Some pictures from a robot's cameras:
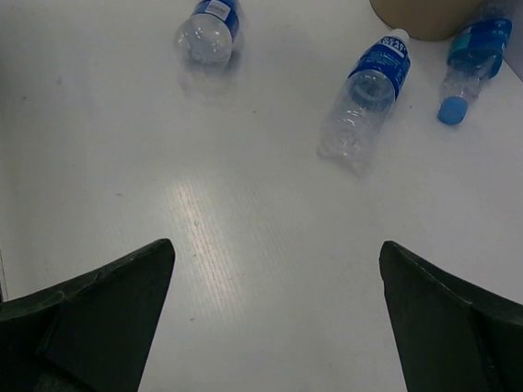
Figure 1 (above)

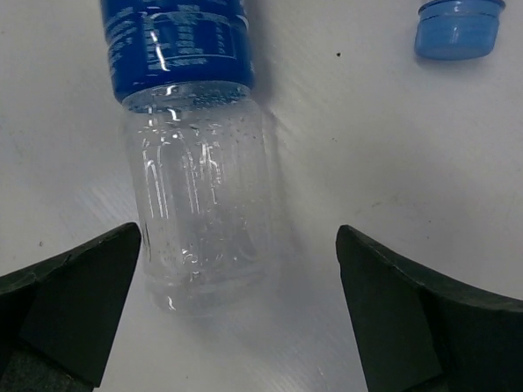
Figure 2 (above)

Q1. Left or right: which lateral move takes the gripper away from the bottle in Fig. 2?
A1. right

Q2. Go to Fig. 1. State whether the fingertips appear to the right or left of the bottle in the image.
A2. left

